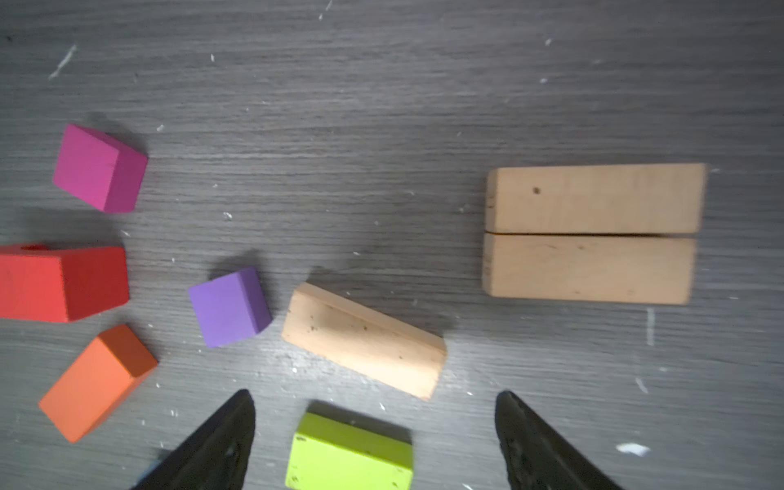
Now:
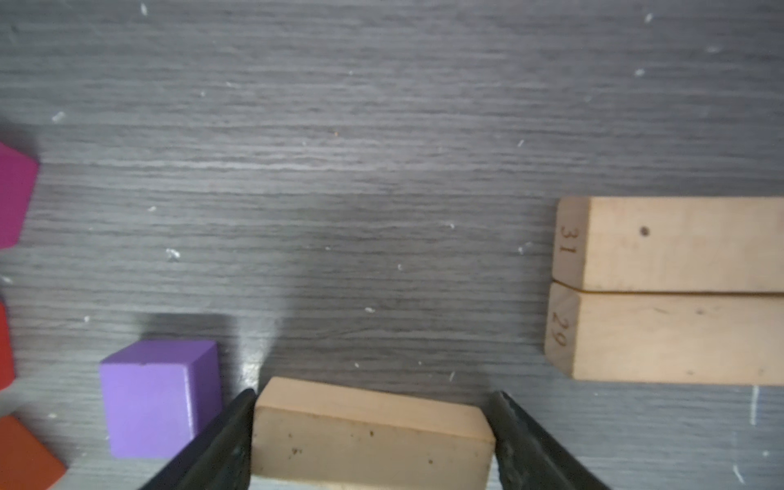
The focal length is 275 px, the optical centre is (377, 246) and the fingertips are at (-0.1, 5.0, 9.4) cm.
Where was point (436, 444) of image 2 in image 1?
[406, 346]
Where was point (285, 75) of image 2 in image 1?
[299, 95]
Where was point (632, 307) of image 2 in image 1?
[531, 244]
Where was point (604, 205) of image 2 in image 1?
[506, 173]
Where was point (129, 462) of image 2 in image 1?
[197, 359]
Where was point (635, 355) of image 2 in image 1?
[535, 279]
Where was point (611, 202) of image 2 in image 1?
[512, 171]
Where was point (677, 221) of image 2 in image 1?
[559, 182]
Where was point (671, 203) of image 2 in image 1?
[554, 170]
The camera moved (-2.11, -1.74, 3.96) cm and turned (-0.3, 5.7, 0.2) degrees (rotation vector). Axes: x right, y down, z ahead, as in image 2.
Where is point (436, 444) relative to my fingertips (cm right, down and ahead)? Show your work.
In image 1: (406, 346)
Lens distortion: small
Corrected for the turn = (406, 346) rotated by (0.3, -5.7, -0.2) degrees = (379, 344)
Parallax in y = 344 − 444 = -100 px
Pixels from centre = 344 − 246 = 98 px
Depth = (focal length × move down − pixels from centre × move ahead) ÷ parallax = (275 × (-1.74) − 98 × 3.96) ÷ (-100) = (-478.5 − 388.08) ÷ (-100) = -866.58 ÷ (-100) = 8.7 cm
Right of the camera ≈ 1.9 cm
Down from the camera ≈ 5.9 cm
Offset = (right, down, depth) − fingertips = (1.9, 5.9, 8.7) − (-0.1, 5.0, 9.4) = (2.0, 0.9, -0.7) cm
Between the fingers? yes
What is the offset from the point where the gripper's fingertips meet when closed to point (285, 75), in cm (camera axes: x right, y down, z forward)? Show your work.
In image 1: (299, 95)
Lens distortion: small
Corrected for the turn = (299, 95) rotated by (0.3, -5.7, -0.2) degrees = (268, 88)
Parallax in x = 268 − 285 = -17 px
Pixels from centre = 268 − 377 = -109 px
Depth = (focal length × move right − pixels from centre × move ahead) ÷ parallax = (275 × (-2.11) − (-109) × 3.96) ÷ (-17) = (-580.25 − (-431.64)) ÷ (-17) = -148.61 ÷ (-17) = 8.7 cm
Right of the camera ≈ -2.9 cm
Down from the camera ≈ -5.1 cm
Offset = (right, down, depth) − fingertips = (-2.9, -5.1, 8.7) − (-0.1, 5.0, 9.4) = (-2.8, -10.1, -0.7) cm
Between the fingers? no
